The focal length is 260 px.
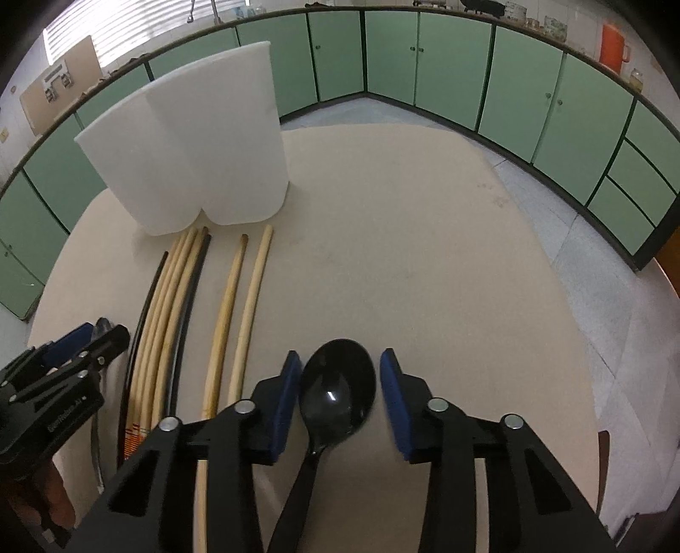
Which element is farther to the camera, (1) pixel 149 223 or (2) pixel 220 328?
(1) pixel 149 223

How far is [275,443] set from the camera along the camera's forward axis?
64 mm

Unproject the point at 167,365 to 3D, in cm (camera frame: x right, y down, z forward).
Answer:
(-10.5, 4.6, 12.8)

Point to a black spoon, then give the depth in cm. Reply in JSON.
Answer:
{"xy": [338, 391], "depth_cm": 9.9}

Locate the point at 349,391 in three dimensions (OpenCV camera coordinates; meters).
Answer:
(0.004, 0.041, 0.099)

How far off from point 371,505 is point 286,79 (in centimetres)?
176.0

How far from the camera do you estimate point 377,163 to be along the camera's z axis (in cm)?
21.6

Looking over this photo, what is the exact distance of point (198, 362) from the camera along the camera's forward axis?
0.431 feet

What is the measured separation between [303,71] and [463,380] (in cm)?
177.3

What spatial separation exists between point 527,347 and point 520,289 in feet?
0.131

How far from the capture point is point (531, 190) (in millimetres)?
941

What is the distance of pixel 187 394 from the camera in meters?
0.121

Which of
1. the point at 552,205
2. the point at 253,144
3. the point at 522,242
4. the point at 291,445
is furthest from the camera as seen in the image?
the point at 552,205

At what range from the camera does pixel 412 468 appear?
0.097 meters

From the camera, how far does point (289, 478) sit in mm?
98

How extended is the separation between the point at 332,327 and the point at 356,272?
0.121 feet

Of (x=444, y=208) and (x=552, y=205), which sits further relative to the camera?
(x=552, y=205)

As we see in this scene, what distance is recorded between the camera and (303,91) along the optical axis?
1294 mm
